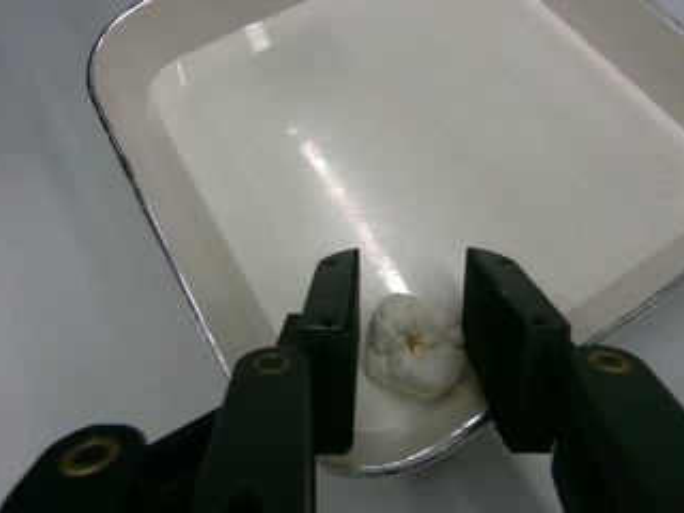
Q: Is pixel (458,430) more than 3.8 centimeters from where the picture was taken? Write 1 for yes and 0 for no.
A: 1
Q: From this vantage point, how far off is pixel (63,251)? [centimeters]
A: about 13.1 centimeters
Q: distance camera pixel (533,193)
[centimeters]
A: about 12.4 centimeters
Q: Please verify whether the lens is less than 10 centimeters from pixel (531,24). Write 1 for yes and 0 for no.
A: 0
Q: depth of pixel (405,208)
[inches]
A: about 4.9 inches
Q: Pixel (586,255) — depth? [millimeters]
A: about 115 millimeters
